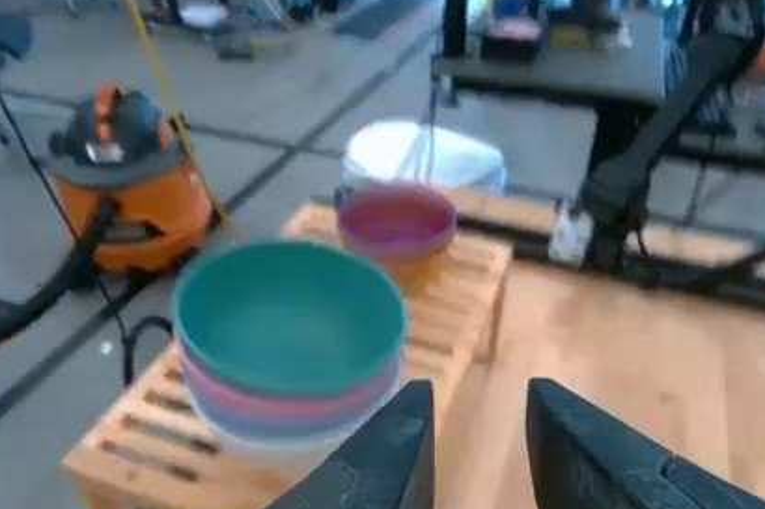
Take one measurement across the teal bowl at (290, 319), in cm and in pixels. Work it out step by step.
True size ≈ 14.7 cm
Opposite edges: (174, 318), (405, 318)
Apparent size = 405 − 174 = 231 px
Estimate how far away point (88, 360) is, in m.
1.89
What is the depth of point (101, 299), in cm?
212.3
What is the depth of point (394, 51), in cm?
426.4
